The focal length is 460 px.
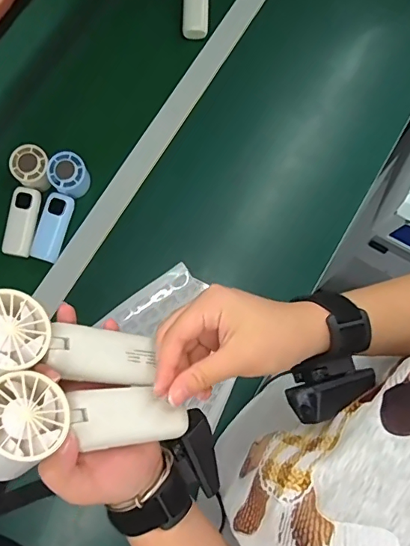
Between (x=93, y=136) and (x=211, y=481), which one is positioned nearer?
(x=211, y=481)

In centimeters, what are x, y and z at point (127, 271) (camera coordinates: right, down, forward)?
(-14.1, -0.3, 79.4)

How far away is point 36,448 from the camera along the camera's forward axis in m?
0.248

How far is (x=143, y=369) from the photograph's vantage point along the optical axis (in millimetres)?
337

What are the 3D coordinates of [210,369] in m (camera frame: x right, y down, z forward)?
(0.002, 0.068, 0.318)

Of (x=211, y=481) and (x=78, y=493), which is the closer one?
(x=78, y=493)

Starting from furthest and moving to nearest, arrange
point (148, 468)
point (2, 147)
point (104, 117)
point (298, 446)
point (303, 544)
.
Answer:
point (104, 117) → point (2, 147) → point (298, 446) → point (148, 468) → point (303, 544)

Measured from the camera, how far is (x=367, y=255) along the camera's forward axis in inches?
42.09

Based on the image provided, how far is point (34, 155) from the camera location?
2.011 ft

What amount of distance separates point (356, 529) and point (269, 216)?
561mm

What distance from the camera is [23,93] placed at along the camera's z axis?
0.770 metres

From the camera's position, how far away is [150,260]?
0.798m

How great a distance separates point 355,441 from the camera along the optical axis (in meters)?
0.309

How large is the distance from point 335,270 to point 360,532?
899 mm

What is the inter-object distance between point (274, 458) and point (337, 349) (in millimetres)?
101

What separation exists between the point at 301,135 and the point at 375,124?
0.385 ft

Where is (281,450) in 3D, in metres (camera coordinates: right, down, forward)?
(0.058, 0.142, 0.368)

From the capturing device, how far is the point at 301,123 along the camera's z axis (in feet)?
2.534

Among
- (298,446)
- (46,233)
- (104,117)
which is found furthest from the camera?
(104,117)

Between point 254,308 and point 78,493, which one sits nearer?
point 78,493

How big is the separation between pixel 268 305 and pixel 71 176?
0.395 m

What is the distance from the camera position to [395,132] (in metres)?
0.777

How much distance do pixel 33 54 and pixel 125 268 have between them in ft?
1.313
